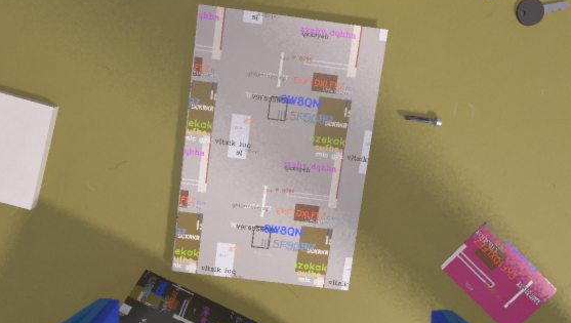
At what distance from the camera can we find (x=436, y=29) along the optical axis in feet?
1.14

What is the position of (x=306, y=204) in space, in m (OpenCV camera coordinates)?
(0.016, 0.033, 0.362)

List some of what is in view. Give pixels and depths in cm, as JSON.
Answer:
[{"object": "card", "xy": [498, 278], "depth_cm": 38.6}, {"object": "book", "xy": [276, 147], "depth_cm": 35.3}, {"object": "bolt", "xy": [425, 120], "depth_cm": 35.6}, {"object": "key", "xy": [536, 10], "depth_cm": 34.4}]

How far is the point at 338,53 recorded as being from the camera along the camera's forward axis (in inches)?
13.41

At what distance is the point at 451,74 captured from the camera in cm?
35.5

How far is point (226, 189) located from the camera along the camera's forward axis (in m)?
0.36

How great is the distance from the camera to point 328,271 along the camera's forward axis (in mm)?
372

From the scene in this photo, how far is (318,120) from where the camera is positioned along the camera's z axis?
0.35 metres

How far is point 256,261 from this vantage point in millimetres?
370

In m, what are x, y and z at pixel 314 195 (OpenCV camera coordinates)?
(0.022, 0.026, 0.360)

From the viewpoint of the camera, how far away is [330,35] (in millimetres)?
338
